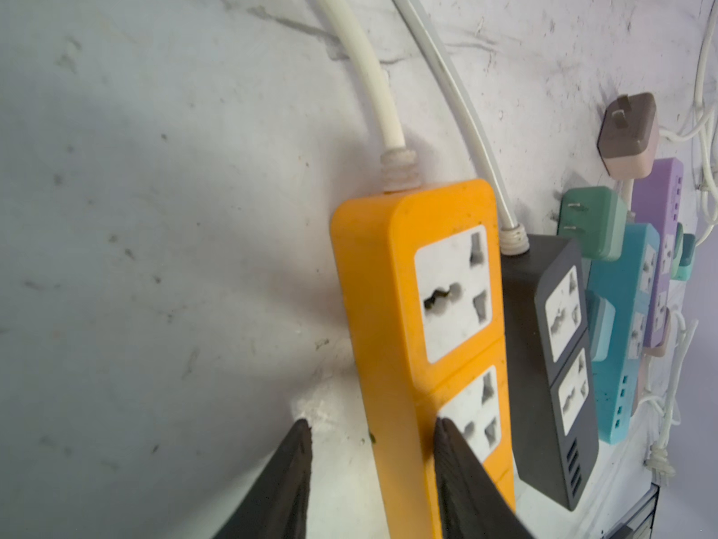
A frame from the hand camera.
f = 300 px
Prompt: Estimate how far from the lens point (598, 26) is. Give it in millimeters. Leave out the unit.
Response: 200

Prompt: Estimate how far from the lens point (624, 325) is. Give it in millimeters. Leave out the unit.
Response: 213

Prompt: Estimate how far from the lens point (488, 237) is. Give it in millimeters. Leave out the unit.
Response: 101

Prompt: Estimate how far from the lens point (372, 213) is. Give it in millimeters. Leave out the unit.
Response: 84

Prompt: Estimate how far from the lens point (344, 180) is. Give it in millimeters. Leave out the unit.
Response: 103

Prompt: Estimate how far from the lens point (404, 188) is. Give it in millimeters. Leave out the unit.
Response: 100

